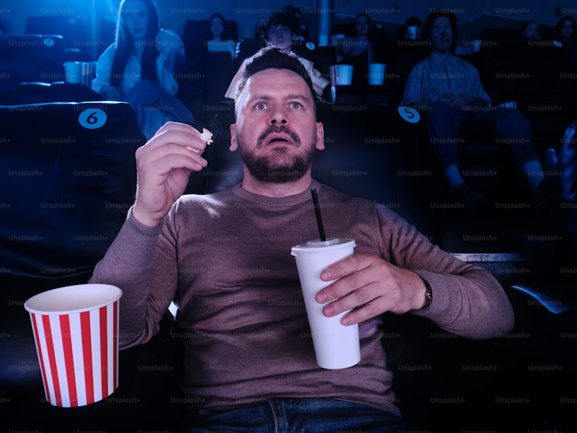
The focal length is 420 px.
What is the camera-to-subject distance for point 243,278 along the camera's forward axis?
1071mm

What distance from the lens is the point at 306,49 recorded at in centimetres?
370

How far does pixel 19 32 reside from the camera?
7510 mm

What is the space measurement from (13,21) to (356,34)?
621cm

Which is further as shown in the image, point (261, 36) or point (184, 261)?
point (261, 36)

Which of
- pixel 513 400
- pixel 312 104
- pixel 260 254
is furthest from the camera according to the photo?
pixel 312 104

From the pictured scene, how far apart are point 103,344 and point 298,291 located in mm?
486

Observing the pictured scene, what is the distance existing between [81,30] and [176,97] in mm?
4239

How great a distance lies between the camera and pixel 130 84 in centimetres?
293

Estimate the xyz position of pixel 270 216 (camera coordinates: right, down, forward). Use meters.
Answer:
(-0.05, 0.00, 1.17)

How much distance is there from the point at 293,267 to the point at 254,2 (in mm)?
7989

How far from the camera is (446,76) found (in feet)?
10.8

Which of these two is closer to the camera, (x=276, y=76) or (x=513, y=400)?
(x=513, y=400)

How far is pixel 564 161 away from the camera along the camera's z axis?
1.21 metres

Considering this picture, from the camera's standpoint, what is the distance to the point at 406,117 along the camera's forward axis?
1445 millimetres

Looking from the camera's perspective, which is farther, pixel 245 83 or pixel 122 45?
pixel 122 45

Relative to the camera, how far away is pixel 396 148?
4.56 feet

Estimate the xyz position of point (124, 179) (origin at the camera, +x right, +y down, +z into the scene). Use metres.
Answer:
(-0.51, -0.11, 1.30)

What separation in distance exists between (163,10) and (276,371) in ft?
26.8

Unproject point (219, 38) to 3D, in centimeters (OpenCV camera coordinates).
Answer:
(-94, -242, 573)

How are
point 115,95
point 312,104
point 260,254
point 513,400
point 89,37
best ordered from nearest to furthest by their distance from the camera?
point 513,400, point 260,254, point 312,104, point 115,95, point 89,37

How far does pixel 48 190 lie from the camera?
4.10ft

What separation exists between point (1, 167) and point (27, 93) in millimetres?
1822
